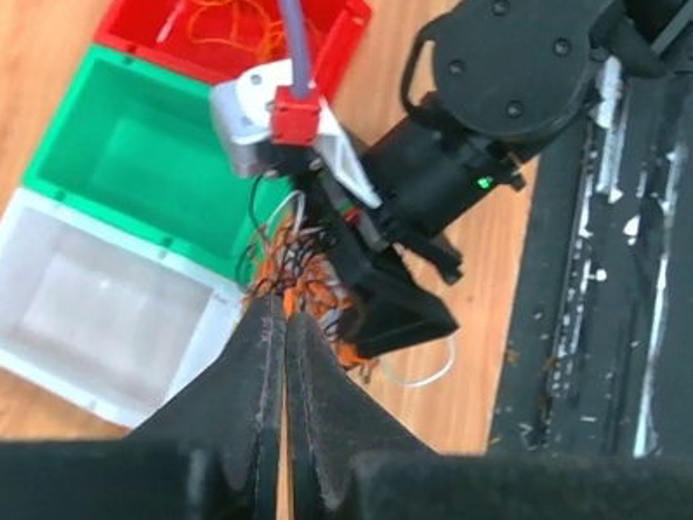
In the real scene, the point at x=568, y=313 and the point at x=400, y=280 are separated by 26.3 centimetres, point to point.
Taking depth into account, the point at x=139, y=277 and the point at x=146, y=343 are 5.3 centimetres apart.
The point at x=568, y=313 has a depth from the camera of 57.1 centimetres.
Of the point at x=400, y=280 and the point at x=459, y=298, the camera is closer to the point at x=400, y=280.
